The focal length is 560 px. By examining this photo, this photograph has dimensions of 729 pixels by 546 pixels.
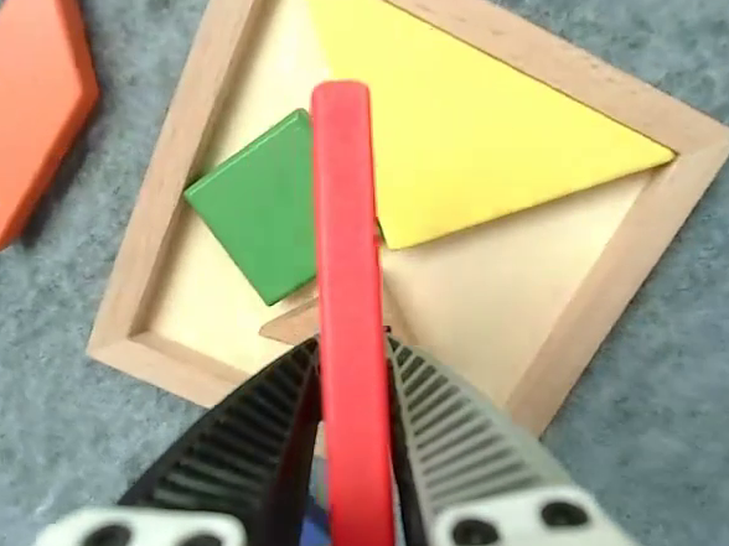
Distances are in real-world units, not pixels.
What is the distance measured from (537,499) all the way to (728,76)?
0.113m

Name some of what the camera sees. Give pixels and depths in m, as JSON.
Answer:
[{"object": "green square", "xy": [256, 224], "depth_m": 0.138}, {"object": "small tan triangle", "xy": [287, 326], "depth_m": 0.143}]

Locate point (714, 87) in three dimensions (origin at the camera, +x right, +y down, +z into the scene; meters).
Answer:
(0.083, -0.044, 0.131)

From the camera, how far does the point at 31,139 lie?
0.136 metres

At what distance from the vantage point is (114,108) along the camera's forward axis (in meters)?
0.142

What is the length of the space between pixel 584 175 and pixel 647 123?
0.057ft

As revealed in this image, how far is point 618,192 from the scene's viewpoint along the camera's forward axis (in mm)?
135

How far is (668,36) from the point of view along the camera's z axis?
0.421ft

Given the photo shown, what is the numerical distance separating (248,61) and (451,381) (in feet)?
0.290

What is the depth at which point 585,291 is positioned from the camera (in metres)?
0.140

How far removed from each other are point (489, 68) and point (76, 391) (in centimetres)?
14.5

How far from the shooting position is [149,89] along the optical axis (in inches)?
5.50

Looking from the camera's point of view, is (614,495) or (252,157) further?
(614,495)

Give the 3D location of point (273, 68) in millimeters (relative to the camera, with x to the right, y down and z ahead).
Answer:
(-22, -49, 134)

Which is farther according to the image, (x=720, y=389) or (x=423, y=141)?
(x=720, y=389)

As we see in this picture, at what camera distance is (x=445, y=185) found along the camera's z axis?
0.133 m

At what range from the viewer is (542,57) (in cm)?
12.4

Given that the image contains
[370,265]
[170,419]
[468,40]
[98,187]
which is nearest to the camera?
[370,265]
